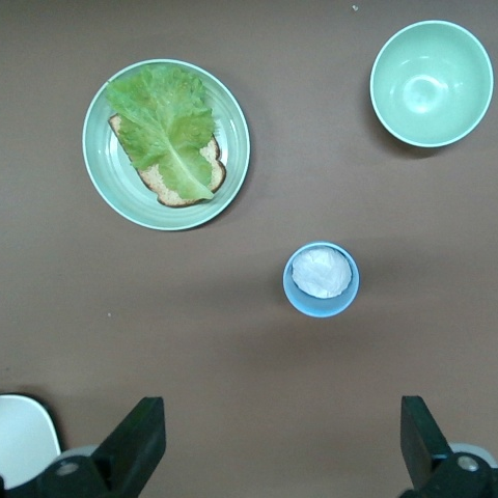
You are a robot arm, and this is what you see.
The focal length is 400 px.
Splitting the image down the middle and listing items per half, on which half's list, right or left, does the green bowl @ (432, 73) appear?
Right.
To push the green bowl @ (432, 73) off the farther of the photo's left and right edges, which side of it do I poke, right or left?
Right.
